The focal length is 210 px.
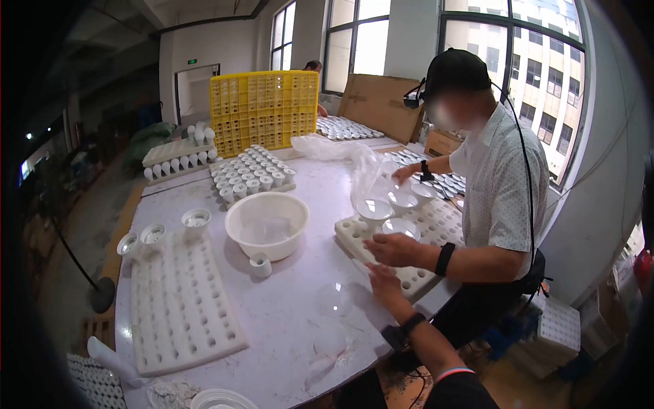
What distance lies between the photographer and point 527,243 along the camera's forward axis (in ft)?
0.93

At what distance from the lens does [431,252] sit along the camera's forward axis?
41.0cm

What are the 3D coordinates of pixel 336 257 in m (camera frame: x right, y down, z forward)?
(-0.009, 0.180, 0.702)

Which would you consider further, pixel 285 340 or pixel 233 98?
pixel 233 98

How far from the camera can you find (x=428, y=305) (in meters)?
0.55

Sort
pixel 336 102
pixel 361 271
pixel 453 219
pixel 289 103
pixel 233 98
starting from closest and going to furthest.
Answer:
pixel 361 271 < pixel 453 219 < pixel 233 98 < pixel 289 103 < pixel 336 102

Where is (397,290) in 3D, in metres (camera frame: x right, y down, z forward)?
(0.138, 0.205, 0.454)

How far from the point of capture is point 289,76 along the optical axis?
1243mm

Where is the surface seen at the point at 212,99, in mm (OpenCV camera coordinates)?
(-825, -682, 1058)

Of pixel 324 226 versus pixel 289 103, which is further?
pixel 289 103

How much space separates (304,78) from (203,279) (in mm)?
1414

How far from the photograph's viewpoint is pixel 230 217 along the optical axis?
0.66m

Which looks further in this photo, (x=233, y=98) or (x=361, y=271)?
(x=233, y=98)

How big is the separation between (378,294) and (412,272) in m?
0.16

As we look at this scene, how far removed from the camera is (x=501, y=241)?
32.0cm

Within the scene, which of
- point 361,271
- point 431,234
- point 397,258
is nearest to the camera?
point 397,258

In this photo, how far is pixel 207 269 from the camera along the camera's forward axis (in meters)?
0.55

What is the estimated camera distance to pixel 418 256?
1.347 ft

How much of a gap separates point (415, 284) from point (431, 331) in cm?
20.7

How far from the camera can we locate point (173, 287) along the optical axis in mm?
459

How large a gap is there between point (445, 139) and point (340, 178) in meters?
0.94

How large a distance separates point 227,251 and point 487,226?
2.660ft

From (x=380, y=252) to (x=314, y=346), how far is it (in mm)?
288
